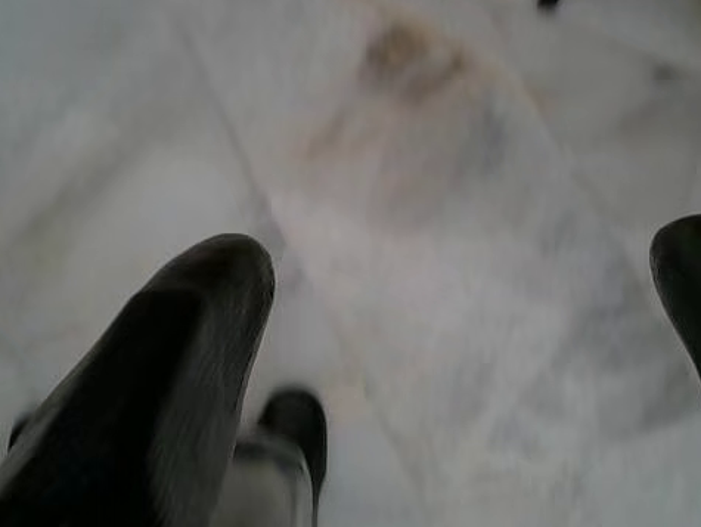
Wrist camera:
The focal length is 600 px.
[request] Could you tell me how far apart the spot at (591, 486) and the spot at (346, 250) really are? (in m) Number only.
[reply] 0.351
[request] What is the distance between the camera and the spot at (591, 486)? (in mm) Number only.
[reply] 612
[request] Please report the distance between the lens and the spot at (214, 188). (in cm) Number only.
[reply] 65.9
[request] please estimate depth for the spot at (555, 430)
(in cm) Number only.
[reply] 61.8
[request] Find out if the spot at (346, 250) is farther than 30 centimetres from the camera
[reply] Yes
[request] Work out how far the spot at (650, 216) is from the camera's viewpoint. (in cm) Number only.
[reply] 63.8
